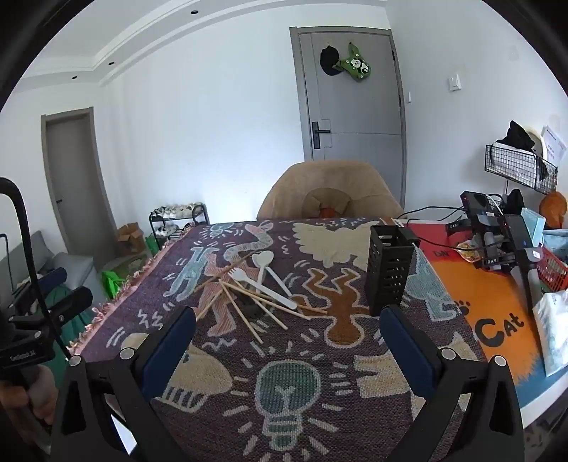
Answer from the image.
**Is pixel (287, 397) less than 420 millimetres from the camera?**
yes

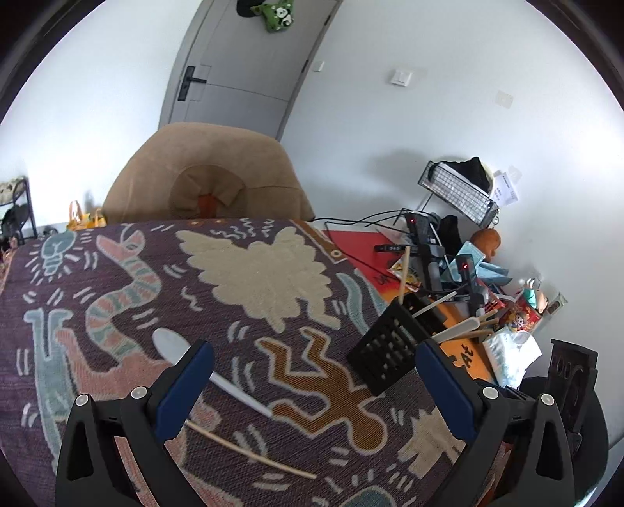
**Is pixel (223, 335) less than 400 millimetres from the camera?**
yes

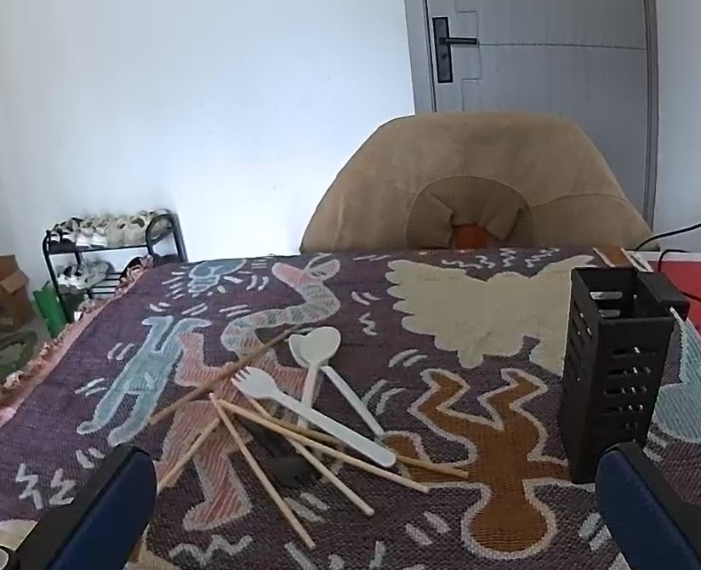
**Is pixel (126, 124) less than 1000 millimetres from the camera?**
no

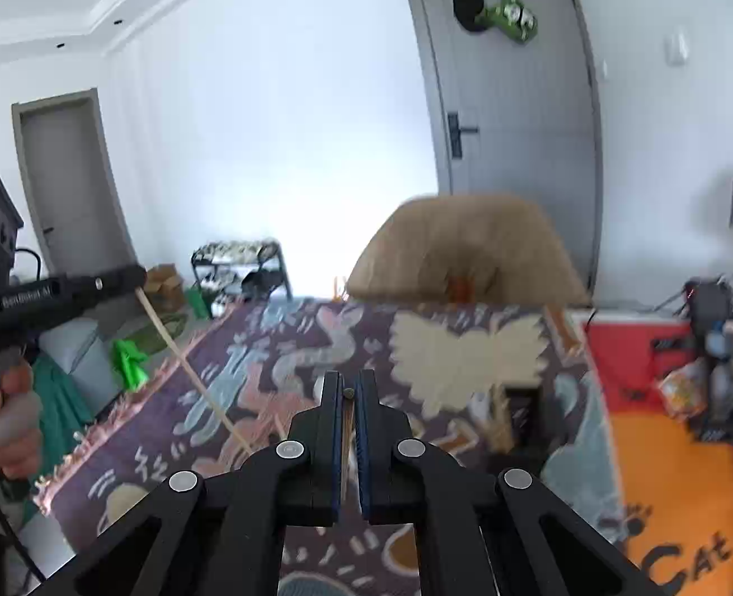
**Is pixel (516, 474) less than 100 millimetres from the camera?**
yes

